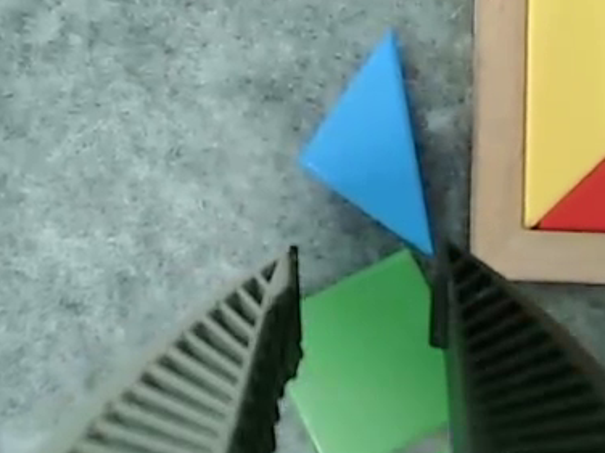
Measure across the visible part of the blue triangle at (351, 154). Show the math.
True size ≈ 2.4 cm
Opposite edges: (303, 164), (415, 142)
Size in pixels = √((415 − 303)² + (164 − 142)²) = 114 px
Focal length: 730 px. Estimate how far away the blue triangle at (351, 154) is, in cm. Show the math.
Depth = focal length × true size / size in pixels = 730 × 2.4 / 114 = 15.4 cm
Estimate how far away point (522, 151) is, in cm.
15.2
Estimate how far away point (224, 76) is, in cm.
16.2
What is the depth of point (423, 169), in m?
0.159
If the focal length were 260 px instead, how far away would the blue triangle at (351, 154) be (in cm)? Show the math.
Depth = focal length × true size / size in pixels = 260 × 2.4 / 114 = 5.5 cm
